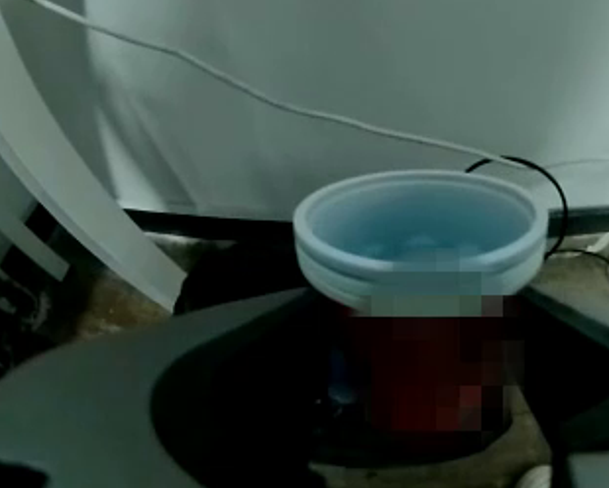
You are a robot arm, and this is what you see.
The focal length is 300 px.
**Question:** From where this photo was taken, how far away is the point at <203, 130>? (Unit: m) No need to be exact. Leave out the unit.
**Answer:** 0.43

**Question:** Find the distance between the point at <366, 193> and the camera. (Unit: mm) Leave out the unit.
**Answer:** 114

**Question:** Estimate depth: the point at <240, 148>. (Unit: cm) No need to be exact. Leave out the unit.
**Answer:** 45

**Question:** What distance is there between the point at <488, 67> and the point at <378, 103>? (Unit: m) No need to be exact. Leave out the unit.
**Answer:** 0.14

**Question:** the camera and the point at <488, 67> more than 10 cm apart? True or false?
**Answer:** True.

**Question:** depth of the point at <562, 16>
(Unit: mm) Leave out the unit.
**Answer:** 160

